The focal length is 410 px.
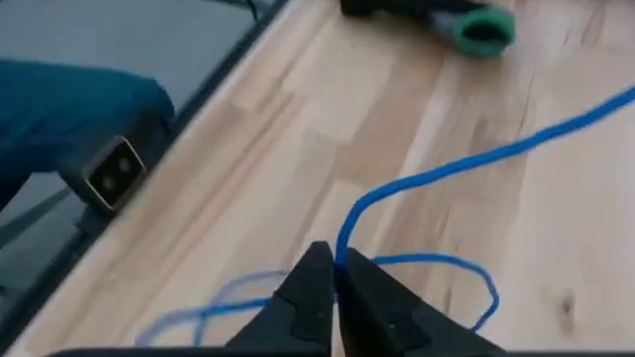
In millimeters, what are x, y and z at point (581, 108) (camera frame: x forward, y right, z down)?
(357, 224, -59)

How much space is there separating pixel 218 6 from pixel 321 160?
167.0 centimetres

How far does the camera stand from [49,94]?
0.568 meters

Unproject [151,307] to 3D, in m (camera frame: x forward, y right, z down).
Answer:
(0.260, -0.110, 0.086)

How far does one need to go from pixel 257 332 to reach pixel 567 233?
0.963 ft

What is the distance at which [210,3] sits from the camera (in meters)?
1.780

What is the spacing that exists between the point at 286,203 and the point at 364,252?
6.9cm

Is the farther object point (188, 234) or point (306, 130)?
point (306, 130)

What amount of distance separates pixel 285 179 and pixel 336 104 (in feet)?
0.301

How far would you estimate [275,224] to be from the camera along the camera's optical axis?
295mm

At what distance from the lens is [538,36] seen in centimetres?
41.4

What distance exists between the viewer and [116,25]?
1.711m

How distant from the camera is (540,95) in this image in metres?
0.367

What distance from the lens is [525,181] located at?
31.6 cm

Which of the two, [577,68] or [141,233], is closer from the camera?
[141,233]

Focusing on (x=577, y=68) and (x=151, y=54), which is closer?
(x=577, y=68)

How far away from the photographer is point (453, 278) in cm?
27.1

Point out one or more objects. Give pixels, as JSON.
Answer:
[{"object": "single strand", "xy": [483, 159]}]
